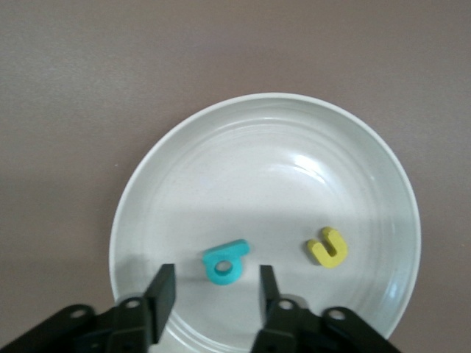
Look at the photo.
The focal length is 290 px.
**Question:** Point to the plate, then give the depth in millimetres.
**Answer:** [257, 168], 192 mm

